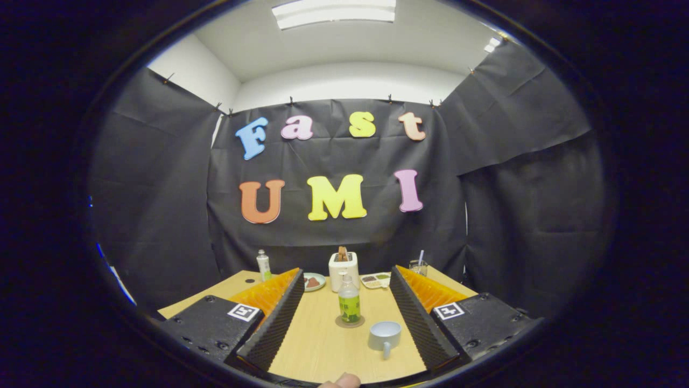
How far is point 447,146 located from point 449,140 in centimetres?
7.4

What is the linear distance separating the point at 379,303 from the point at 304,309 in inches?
10.71

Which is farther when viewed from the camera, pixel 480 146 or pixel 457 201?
pixel 457 201

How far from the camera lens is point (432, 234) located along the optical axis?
100.1cm

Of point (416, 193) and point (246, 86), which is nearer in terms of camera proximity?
point (416, 193)

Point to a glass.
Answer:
(418,267)

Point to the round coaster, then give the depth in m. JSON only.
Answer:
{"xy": [350, 325], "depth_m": 0.370}

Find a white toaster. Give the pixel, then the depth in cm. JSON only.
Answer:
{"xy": [343, 267], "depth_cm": 62.7}

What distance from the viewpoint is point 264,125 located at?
1068 mm

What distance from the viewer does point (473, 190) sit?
3.039 ft

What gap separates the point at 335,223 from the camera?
3.175 ft

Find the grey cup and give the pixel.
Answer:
[385,335]

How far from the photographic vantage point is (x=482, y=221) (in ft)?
2.745

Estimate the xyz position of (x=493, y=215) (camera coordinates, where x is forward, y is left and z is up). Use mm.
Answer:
(741, -845, -122)

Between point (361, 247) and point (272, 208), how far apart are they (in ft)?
1.895

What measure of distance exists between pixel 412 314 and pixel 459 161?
127.7 cm

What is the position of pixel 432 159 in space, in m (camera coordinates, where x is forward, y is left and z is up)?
(1.102, -0.588, 0.312)

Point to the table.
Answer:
[317,345]

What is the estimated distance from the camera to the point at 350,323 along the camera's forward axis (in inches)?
14.91

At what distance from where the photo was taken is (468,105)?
0.812 m

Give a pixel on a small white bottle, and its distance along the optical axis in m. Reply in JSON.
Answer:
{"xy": [263, 265], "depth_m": 0.670}

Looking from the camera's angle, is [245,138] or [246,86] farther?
[246,86]

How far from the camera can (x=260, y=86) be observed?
4.481ft
